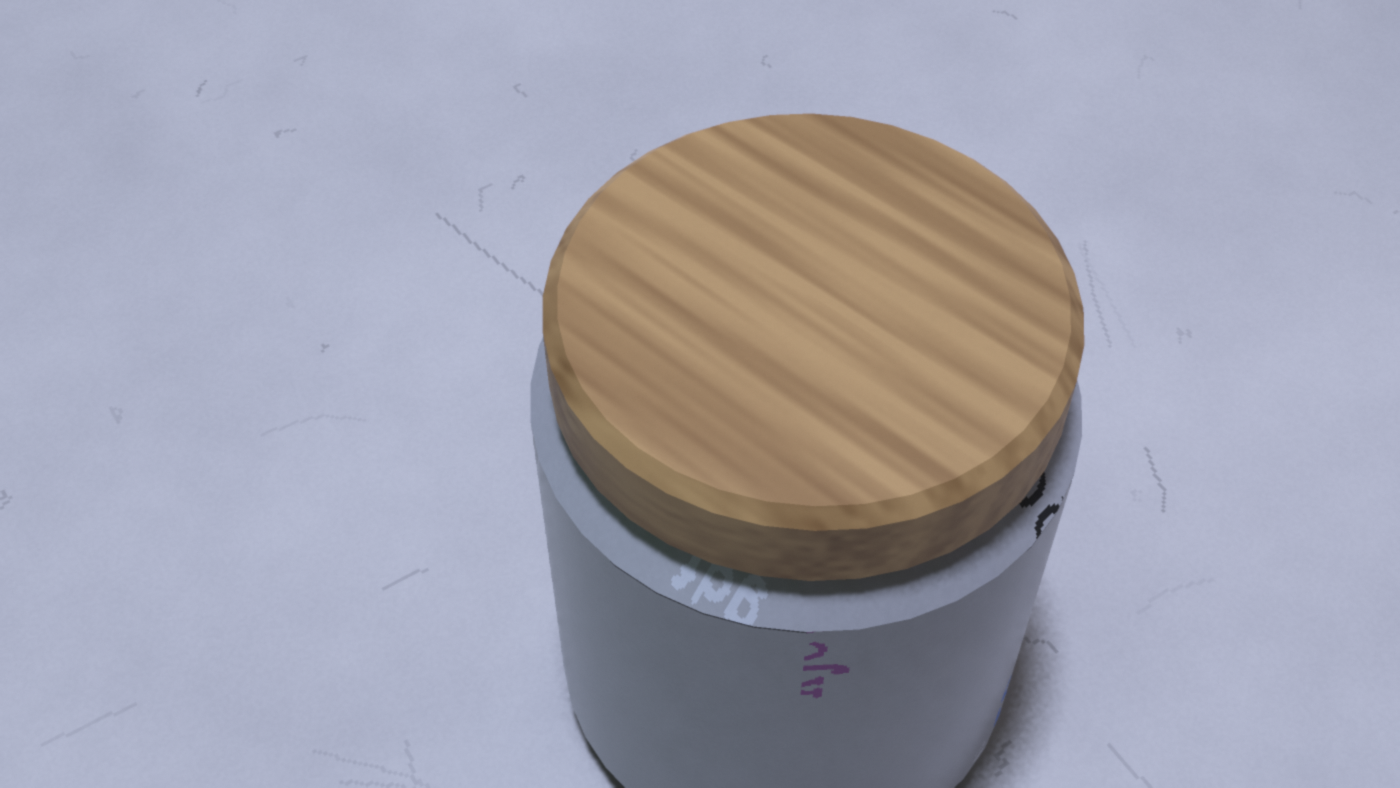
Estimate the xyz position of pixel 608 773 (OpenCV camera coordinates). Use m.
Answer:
(-0.015, 0.061, 0.273)

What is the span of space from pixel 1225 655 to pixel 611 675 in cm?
11.3

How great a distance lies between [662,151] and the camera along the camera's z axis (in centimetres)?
22.5

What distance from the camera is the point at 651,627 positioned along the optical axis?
0.22m

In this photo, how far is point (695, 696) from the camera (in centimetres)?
22.4

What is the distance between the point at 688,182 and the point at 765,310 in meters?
0.02

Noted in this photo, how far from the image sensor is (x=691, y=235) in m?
0.22

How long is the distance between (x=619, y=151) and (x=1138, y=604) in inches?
5.67

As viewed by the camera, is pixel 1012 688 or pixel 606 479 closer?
pixel 606 479

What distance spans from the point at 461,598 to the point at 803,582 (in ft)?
0.34

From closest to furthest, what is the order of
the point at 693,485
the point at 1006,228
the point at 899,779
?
the point at 693,485, the point at 1006,228, the point at 899,779

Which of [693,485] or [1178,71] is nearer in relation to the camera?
[693,485]

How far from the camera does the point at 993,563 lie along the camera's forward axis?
0.684ft

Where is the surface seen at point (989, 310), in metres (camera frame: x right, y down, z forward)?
(0.036, -0.010, 0.208)

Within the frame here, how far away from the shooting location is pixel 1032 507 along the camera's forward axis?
212mm

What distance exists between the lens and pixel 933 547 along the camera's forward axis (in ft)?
0.66

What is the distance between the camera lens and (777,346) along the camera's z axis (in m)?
0.20

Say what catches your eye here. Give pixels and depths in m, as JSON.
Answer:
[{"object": "jar", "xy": [802, 453], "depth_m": 0.195}]
